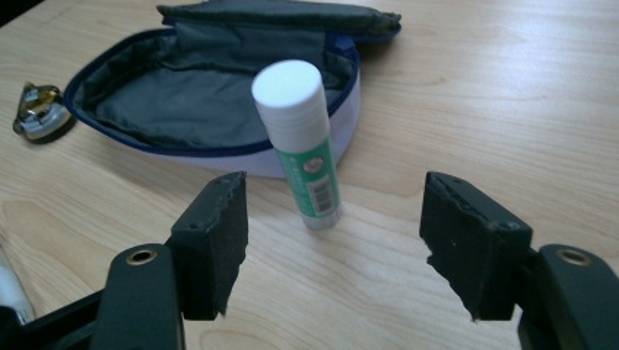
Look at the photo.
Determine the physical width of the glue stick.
around 2.2 centimetres
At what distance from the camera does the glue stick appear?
around 12.3 centimetres
